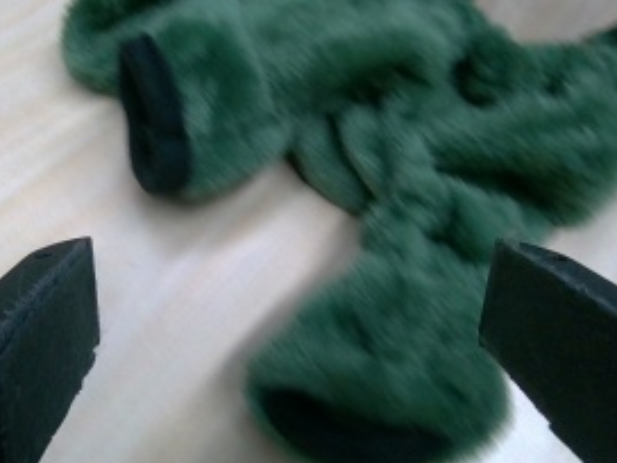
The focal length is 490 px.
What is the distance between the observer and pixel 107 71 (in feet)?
0.59

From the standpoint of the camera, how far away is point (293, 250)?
6.73 inches

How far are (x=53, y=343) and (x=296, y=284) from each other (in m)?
0.10

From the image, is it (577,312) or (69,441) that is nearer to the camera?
(577,312)

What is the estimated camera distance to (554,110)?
16.9 cm

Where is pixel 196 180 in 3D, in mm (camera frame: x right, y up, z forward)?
(-36, 16, 153)

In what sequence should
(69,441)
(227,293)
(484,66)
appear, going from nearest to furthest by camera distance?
1. (69,441)
2. (227,293)
3. (484,66)

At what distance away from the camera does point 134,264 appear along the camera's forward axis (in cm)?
15.7

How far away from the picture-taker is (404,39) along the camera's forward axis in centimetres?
16.8

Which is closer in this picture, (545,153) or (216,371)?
(216,371)

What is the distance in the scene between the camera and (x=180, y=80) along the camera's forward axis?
147 mm

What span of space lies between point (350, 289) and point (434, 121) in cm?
7.0

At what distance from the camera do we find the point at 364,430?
129 mm

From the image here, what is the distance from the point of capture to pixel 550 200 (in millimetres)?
174

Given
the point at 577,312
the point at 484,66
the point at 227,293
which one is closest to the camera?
the point at 577,312

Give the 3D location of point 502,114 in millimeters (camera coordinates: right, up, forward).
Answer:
(63, 39, 171)

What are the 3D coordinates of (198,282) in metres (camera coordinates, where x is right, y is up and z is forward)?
(-0.036, -0.017, 0.158)

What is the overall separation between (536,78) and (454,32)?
3.2 cm

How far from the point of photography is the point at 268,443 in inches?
5.43

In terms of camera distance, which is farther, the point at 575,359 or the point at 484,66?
the point at 484,66

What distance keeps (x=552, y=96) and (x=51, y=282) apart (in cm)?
16.6

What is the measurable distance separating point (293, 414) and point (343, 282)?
3.9 centimetres
